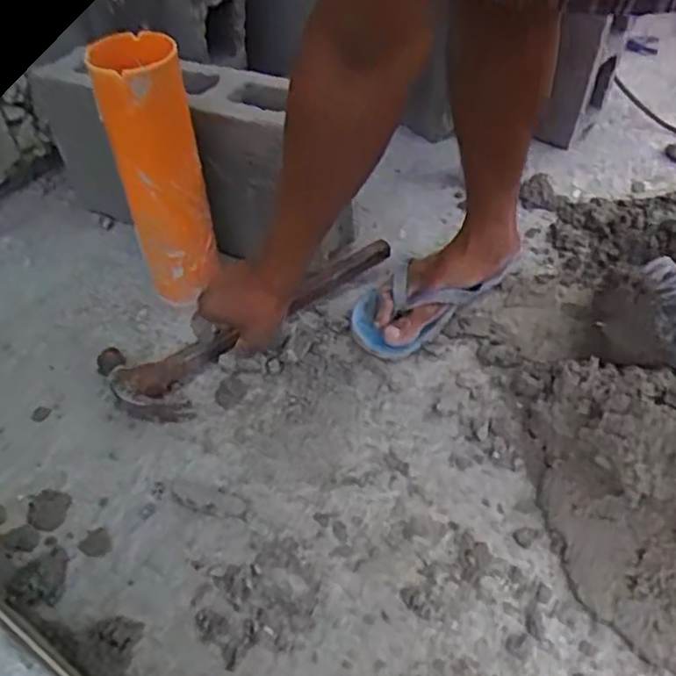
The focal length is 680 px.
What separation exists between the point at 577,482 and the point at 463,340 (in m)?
0.211

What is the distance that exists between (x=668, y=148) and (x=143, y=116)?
0.776 metres

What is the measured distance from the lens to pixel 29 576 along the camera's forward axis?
1.889ft

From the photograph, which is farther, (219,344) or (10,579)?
(219,344)

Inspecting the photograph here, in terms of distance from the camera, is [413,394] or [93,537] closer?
[93,537]

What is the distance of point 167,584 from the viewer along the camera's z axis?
22.73 inches

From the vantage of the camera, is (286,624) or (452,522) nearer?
(286,624)

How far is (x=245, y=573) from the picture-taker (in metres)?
0.573

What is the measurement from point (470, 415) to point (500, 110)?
0.979ft

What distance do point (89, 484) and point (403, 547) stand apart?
29.9 centimetres

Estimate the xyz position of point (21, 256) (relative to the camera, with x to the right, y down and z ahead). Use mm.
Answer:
(-393, -101, 843)

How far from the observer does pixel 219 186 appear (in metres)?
0.725

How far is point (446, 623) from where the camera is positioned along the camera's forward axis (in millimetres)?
551

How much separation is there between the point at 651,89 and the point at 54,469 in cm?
112.8

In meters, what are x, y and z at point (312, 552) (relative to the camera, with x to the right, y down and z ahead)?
(-0.023, 0.188, 0.593)

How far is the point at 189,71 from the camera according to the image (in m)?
0.709

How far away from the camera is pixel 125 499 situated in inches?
24.77

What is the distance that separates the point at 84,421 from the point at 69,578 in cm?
16.7

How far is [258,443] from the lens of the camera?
66.7 cm

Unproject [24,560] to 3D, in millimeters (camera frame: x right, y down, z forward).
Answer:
(-272, 193, 588)

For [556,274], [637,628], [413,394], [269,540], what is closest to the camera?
[637,628]

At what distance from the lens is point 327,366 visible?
0.724 m

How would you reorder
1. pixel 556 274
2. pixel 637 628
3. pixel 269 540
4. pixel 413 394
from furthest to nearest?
pixel 556 274
pixel 413 394
pixel 269 540
pixel 637 628
